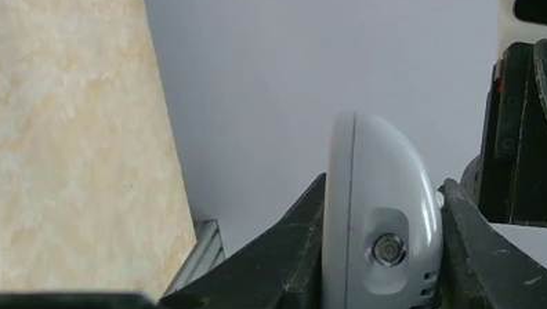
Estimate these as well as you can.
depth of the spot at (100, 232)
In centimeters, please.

Around 60.4 cm.

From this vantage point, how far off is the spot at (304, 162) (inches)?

Around 33.2 in.

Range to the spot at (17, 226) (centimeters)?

Around 49.2 cm.

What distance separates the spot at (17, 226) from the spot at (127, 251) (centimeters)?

Around 17.3 cm.

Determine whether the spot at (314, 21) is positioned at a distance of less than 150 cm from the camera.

Yes.

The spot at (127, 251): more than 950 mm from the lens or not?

No.

